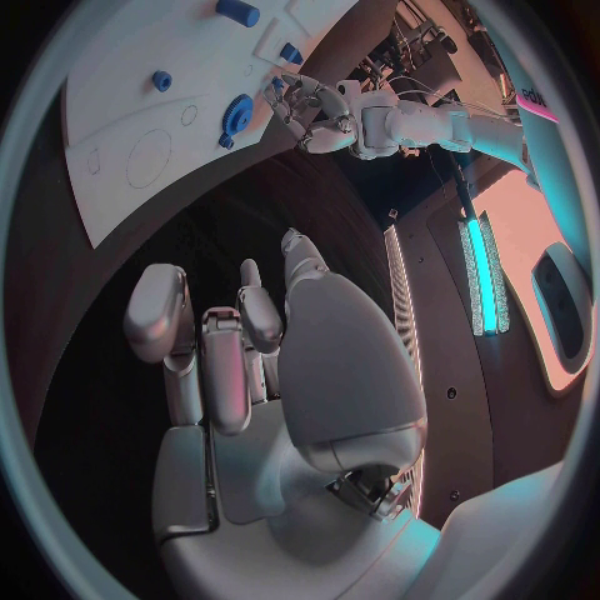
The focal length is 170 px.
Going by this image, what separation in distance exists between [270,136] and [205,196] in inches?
10.79

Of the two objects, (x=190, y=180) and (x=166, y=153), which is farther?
(x=190, y=180)

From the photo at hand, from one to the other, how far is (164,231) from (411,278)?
2.60m

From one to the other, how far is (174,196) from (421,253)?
276.4 centimetres

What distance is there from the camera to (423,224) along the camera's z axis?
85.73 inches

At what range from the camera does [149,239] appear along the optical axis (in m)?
0.22

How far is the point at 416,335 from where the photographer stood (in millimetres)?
1627

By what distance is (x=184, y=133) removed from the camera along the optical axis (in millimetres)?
143

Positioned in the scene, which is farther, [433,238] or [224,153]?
[433,238]

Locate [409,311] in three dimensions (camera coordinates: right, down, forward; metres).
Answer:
(1.452, 0.127, 1.852)

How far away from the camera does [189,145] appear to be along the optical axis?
16.7 cm

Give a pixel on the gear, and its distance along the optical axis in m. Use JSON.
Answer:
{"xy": [234, 121], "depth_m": 0.195}

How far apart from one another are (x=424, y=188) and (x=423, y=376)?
8.627 feet

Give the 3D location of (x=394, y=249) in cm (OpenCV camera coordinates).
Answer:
(172.9, -70.1, 259.1)

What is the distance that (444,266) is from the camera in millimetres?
1615

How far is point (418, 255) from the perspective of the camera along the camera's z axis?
2.07 m

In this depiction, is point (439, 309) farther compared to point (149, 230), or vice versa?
point (439, 309)

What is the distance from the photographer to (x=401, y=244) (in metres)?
2.46
